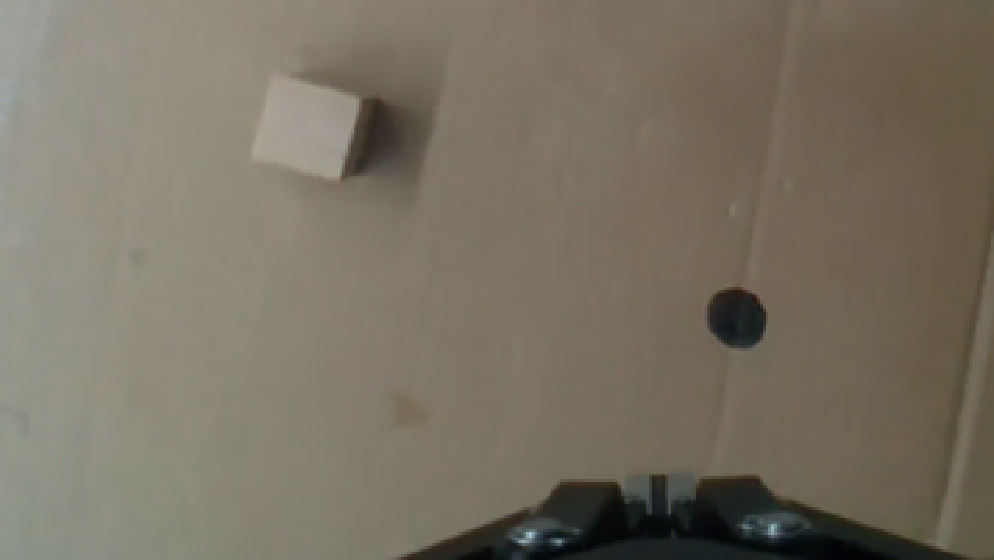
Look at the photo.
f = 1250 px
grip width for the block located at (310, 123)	3.5 cm
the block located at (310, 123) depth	42.7 cm
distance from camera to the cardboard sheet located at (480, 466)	45.1 cm
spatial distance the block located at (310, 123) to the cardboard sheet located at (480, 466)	13.6 cm
